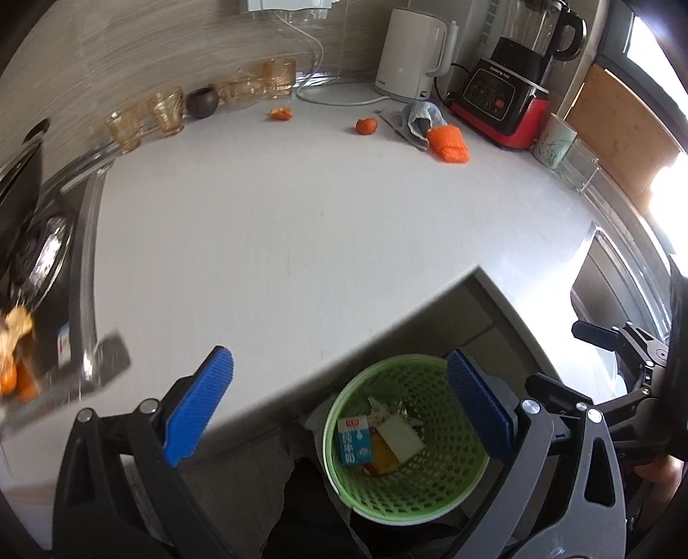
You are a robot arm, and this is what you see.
Measured from the camera, the counter at (301, 215) is 29.3 cm away.
Straight-line distance, the blue milk carton at (353, 443) to the counter at (301, 215): 45.0 cm.
The z-distance from the camera to the spot at (357, 342) is 22.4 cm.
